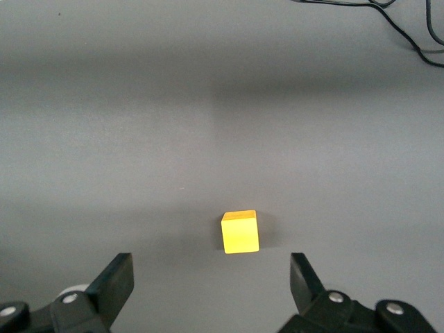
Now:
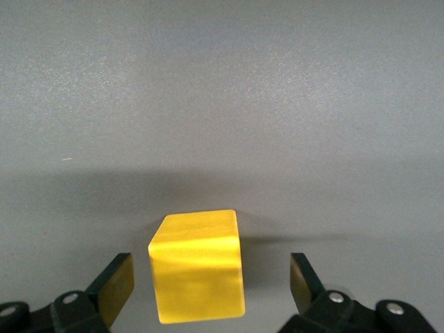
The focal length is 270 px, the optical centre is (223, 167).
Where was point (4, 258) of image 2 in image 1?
[154, 233]
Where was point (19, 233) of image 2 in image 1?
[161, 222]
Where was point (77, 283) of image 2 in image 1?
[185, 245]
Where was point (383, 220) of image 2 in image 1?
[327, 213]
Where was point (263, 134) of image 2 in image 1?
[266, 175]
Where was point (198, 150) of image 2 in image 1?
[238, 183]
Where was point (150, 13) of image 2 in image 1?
[216, 127]
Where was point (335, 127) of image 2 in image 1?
[299, 171]
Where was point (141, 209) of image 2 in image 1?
[213, 210]
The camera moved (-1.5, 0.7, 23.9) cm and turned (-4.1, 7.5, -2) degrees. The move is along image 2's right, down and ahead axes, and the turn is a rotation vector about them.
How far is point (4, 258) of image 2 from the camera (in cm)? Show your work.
Match in image 1: (154, 233)
Lens distortion: small
Corrected for the turn = (154, 233) rotated by (4.1, -7.5, 2) degrees = (114, 212)
Disparity in x = 114 − 4 = 110 px
Pixels from centre = 114 − 223 = -109 px
Depth = (focal length × move right − pixels from centre × move ahead) ÷ disparity = (270 × (-1.5) − (-109) × 23.9) ÷ 110 = (-405 − (-2605.1)) ÷ 110 = 2200.1 ÷ 110 = 20.0 cm
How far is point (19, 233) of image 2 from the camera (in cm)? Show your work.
Match in image 1: (161, 222)
Lens distortion: small
Corrected for the turn = (161, 222) rotated by (4.1, -7.5, 2) degrees = (122, 201)
Disparity in x = 122 − 19 = 103 px
Pixels from centre = 122 − 223 = -101 px
Depth = (focal length × move right − pixels from centre × move ahead) ÷ disparity = (270 × (-1.5) − (-101) × 23.9) ÷ 103 = (-405 − (-2413.9)) ÷ 103 = 2008.9 ÷ 103 = 19.5 cm
